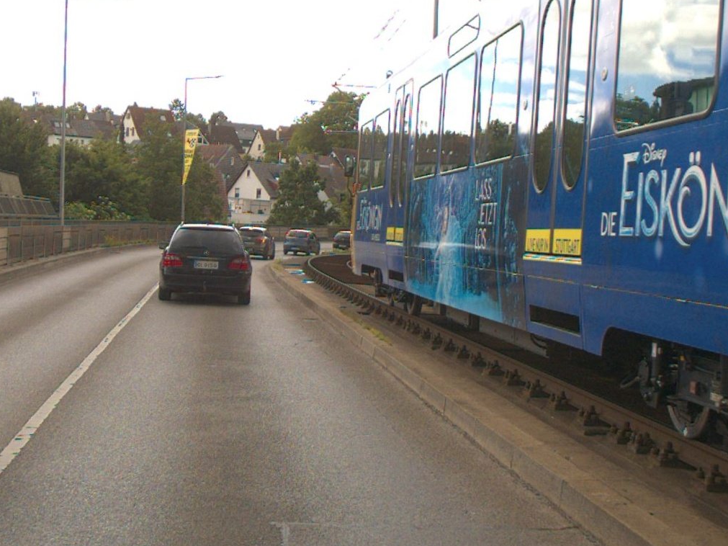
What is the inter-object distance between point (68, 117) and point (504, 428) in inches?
1696

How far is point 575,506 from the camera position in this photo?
6409mm

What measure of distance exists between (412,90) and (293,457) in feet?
27.9

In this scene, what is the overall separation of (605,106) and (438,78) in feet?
19.5

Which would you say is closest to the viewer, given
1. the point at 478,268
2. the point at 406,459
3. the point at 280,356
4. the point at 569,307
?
the point at 406,459

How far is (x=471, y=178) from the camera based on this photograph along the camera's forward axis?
11592 mm

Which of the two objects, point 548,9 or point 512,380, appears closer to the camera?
point 548,9

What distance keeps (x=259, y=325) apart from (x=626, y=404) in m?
8.82

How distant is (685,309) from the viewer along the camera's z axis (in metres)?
6.42

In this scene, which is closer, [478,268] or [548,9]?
[548,9]

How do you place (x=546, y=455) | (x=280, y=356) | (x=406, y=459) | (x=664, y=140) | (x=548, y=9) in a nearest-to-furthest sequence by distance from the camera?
(x=664, y=140), (x=546, y=455), (x=406, y=459), (x=548, y=9), (x=280, y=356)

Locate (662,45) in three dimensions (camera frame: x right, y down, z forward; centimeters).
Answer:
(312, -228, 1249)

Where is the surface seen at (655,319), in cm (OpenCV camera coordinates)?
(166, 25, 686)

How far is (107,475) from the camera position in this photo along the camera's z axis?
23.0ft

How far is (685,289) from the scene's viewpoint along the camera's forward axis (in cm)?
642

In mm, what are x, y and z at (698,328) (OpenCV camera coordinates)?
(1740, 270, 6308)

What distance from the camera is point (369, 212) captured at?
1885 centimetres

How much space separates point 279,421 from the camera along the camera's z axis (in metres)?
9.06

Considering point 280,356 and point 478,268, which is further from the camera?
point 280,356

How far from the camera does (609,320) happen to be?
7.73 m

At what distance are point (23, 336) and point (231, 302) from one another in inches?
345

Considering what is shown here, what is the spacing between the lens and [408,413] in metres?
9.75

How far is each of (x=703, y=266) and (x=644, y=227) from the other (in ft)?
3.09
